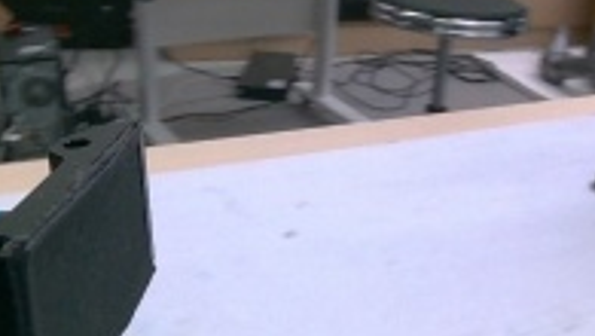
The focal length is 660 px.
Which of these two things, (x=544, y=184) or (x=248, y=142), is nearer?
(x=544, y=184)

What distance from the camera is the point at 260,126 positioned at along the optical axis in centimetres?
208.0

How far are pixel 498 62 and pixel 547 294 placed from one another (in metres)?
2.54

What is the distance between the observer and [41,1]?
8.417 feet

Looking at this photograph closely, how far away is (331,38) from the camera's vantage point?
2036 mm

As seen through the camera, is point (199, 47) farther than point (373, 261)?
Yes

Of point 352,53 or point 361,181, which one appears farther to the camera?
point 352,53

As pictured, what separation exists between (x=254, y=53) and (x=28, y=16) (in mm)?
895

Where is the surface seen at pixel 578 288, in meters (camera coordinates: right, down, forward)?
(0.141, 0.060, 0.329)

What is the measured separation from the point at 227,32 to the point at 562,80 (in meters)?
1.34

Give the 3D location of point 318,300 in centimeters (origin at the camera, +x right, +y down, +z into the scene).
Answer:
(1.0, 6.2, 31.4)

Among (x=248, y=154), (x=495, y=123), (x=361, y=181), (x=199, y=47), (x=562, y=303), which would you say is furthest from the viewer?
(x=199, y=47)

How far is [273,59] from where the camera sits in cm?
251.4

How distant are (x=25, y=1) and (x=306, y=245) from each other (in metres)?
2.54

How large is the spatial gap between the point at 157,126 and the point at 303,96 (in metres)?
0.56

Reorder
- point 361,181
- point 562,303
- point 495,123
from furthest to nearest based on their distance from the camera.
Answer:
point 495,123
point 361,181
point 562,303

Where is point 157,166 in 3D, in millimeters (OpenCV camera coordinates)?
(-98, -2, 469)

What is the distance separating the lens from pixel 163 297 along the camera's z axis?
12.26 inches

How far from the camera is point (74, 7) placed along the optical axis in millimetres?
2587

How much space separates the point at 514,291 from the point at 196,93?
2063 mm

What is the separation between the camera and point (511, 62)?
2717mm

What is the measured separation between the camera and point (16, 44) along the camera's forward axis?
64.27 inches

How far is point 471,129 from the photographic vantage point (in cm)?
51.1
